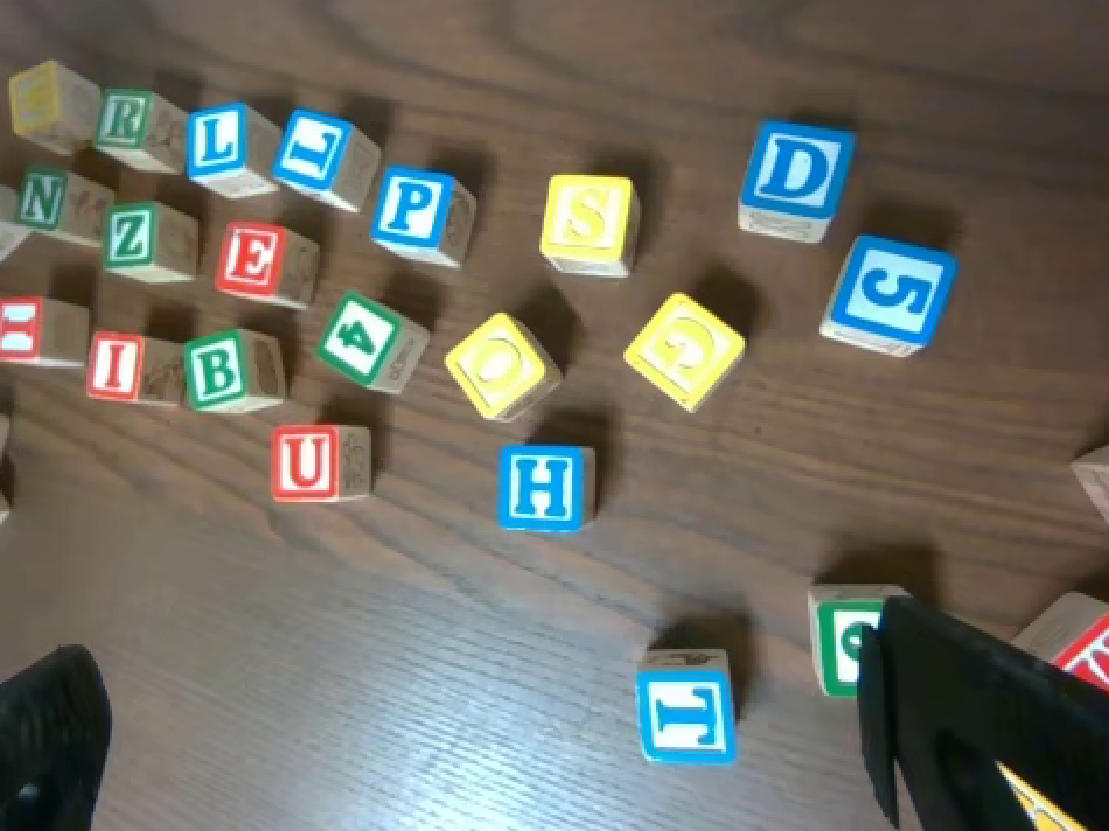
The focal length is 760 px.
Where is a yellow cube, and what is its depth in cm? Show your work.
Location: (685, 351)
Opposite edges: (650, 322), (721, 379)
Size in the image = √((721 - 650)² + (379 - 322)²) = 91 px
Real size ≈ 3.1 cm
Depth = focal length · real size / size in the image = 760 · 3.1 / 91 = 25.9 cm
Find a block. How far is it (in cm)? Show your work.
Location: (804, 155)
Opposite edges: (748, 172), (842, 190)
Size in the image = √((842 - 748)² + (190 - 172)²) = 96 px
Real size ≈ 3.0 cm
Depth = focal length · real size / size in the image = 760 · 3.0 / 96 = 23.8 cm
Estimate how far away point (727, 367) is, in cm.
25.4
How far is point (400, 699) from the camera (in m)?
0.32
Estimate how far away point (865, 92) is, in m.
0.27
